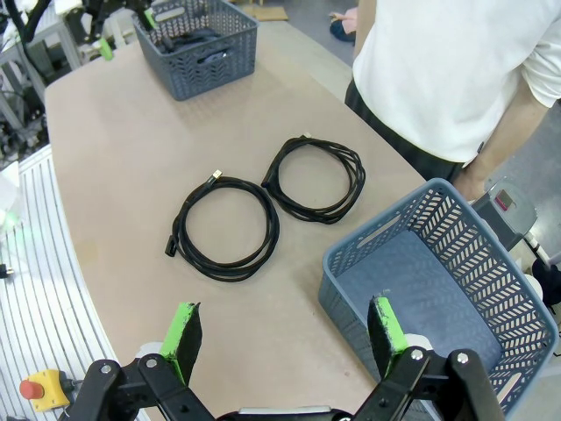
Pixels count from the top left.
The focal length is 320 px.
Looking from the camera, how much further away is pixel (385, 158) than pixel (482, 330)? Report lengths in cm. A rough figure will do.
The distance from the camera to pixel (385, 158) exceeds that to pixel (482, 330) by 16 cm.
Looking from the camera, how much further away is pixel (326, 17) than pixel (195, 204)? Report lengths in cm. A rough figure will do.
The distance from the camera to pixel (326, 17) exceeds that to pixel (195, 204) by 228 cm.
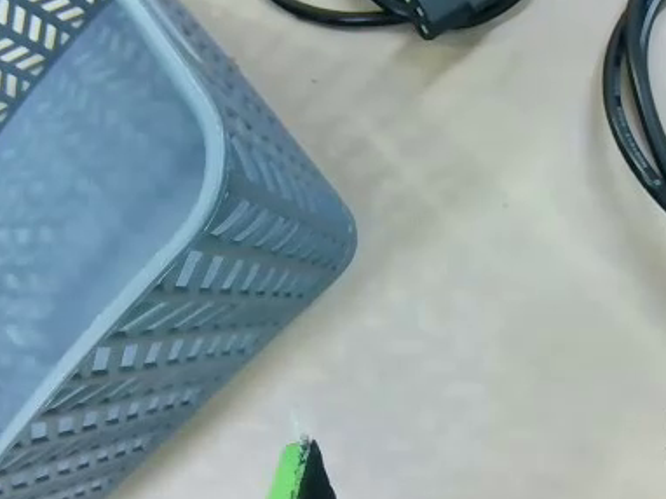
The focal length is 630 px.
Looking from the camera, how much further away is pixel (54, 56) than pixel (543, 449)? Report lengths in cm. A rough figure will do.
The distance from the camera to pixel (54, 56) exceeds that to pixel (543, 449) by 10 cm.
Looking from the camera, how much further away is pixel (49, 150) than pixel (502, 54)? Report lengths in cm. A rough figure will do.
The distance from the camera to pixel (49, 150) exceeds that to pixel (502, 54) by 8 cm.
